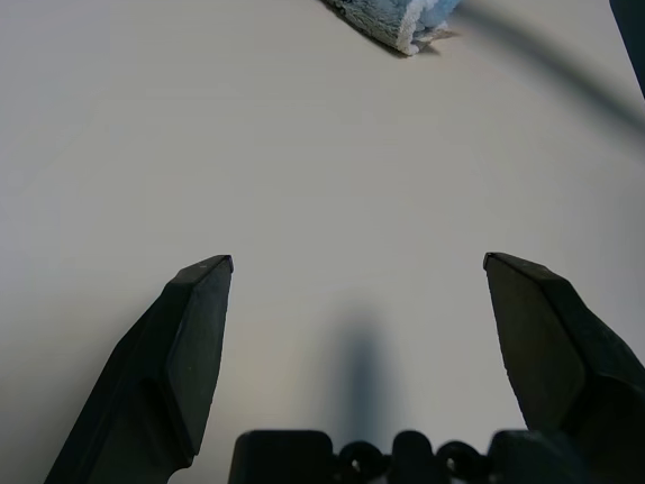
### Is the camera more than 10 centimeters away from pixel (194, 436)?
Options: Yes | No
No

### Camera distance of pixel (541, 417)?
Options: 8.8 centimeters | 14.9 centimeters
8.8 centimeters

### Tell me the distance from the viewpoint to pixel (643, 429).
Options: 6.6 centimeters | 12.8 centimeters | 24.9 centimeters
6.6 centimeters

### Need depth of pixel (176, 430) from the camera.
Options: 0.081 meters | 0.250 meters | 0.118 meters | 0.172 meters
0.081 meters

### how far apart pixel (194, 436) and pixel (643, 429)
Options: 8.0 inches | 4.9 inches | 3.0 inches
3.0 inches

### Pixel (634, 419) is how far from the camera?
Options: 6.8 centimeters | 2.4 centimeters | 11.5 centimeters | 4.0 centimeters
6.8 centimeters

